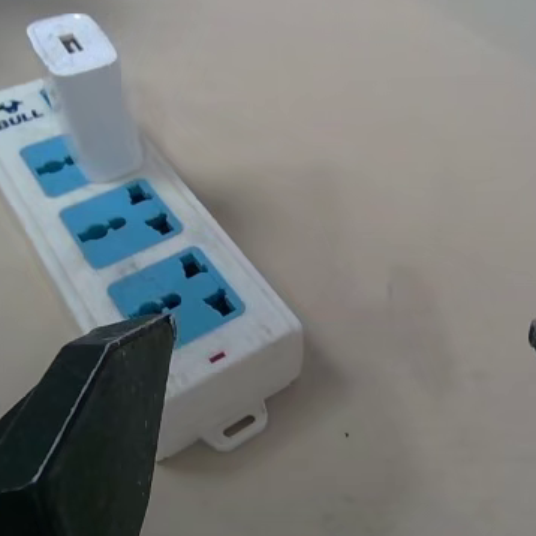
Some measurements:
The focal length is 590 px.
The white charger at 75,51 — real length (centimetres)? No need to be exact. About 6 cm
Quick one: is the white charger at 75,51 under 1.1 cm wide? No
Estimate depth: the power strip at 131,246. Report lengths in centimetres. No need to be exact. About 20 cm
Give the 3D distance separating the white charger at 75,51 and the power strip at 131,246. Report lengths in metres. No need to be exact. About 0.07 m
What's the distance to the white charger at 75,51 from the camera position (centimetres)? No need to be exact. About 20 cm
